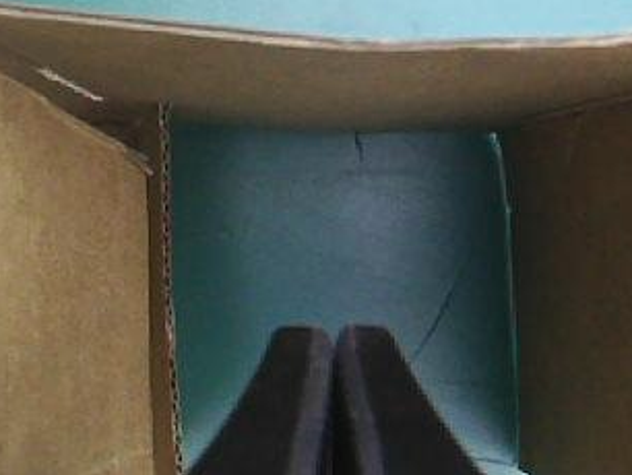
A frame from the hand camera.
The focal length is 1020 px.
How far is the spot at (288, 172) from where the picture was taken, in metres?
0.299m.

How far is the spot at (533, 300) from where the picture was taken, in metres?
0.274m.

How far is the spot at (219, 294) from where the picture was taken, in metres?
0.300m.

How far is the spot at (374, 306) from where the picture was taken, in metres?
0.303m.

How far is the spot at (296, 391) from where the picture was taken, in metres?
0.102m.

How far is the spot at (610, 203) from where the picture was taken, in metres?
0.202m.

